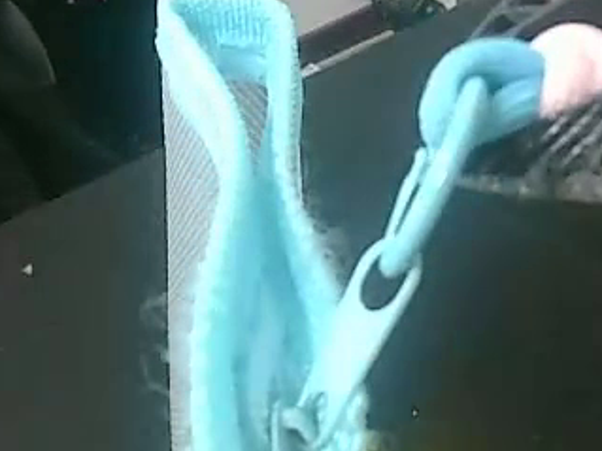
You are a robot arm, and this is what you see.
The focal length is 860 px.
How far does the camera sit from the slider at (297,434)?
The range from the camera to the slider at (297,434) is 11.8 cm.
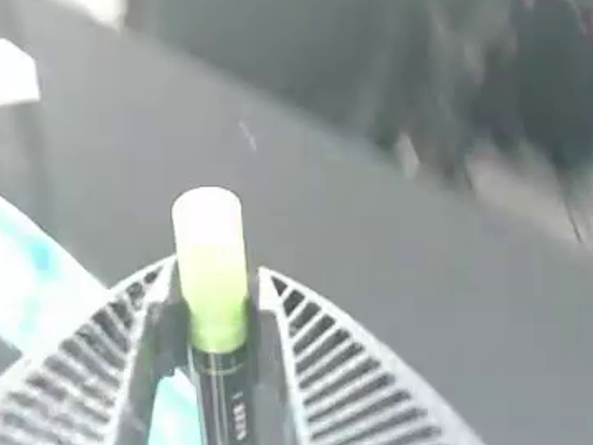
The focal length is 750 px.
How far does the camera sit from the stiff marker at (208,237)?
The range from the camera to the stiff marker at (208,237) is 12.0 cm.
